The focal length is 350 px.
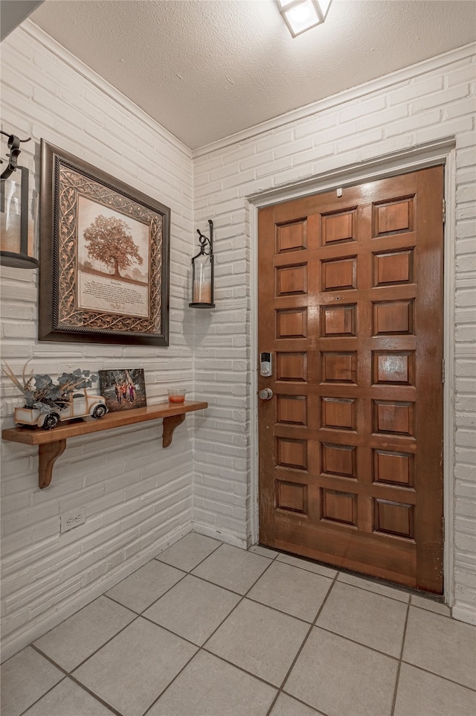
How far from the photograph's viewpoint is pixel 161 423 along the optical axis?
214 centimetres

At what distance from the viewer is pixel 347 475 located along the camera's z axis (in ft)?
6.27

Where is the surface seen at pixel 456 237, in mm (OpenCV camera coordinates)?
(1012, -560, 1604)

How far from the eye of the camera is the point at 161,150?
212cm

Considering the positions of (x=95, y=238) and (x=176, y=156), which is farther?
(x=176, y=156)

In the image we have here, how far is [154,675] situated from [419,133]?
2580 mm

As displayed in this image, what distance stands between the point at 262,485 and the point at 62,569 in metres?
1.13

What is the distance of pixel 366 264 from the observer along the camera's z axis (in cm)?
184

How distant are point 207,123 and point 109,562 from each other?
2525mm

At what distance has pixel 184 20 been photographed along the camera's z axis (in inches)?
57.3

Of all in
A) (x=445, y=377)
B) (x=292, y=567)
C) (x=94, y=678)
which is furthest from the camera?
(x=292, y=567)

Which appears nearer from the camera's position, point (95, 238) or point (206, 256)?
point (95, 238)

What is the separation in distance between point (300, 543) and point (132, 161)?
240cm

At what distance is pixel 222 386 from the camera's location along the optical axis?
7.37 feet

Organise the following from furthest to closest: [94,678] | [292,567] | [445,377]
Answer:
[292,567], [445,377], [94,678]

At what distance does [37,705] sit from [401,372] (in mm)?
1965

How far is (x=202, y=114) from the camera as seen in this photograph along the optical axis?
6.60ft

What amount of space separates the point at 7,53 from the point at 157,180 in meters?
0.84

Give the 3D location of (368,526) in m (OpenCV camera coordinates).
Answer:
(0.70, 0.90, 1.86)

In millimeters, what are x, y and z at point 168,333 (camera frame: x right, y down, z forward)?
(-433, -150, 2152)

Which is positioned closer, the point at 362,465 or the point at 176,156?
the point at 362,465

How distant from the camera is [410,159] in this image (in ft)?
5.69

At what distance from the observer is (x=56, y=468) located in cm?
156
